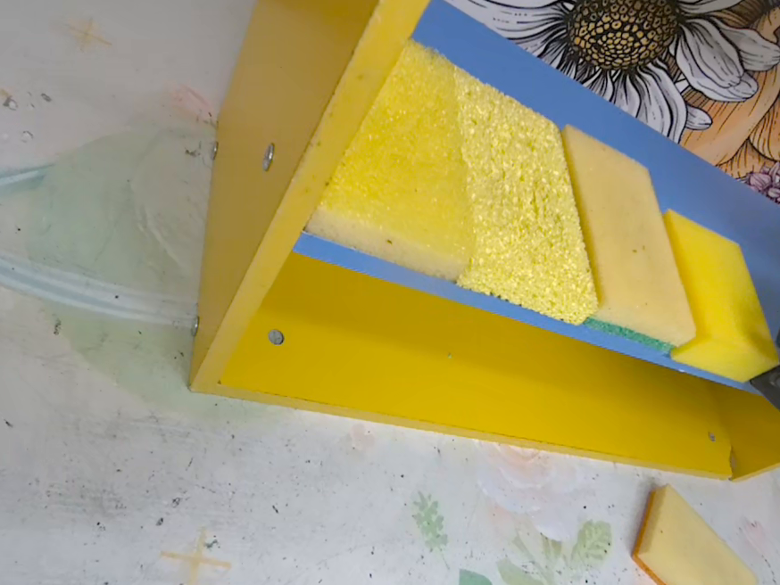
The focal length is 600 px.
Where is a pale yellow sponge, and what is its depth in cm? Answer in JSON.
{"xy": [729, 349], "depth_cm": 34.4}
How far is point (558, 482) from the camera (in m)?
0.458
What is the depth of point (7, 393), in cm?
28.3
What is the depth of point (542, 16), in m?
0.555
